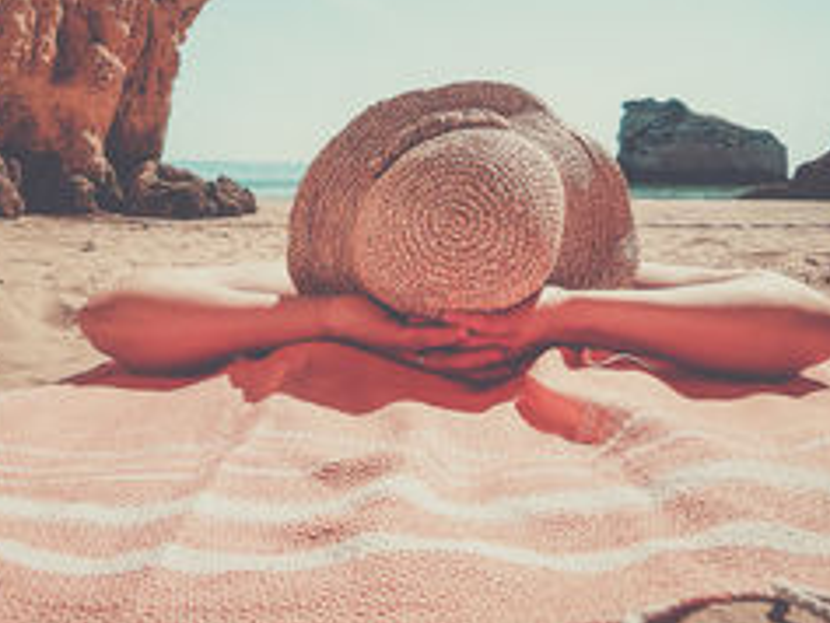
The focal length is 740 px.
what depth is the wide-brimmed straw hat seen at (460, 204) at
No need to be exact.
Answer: 0.71 m
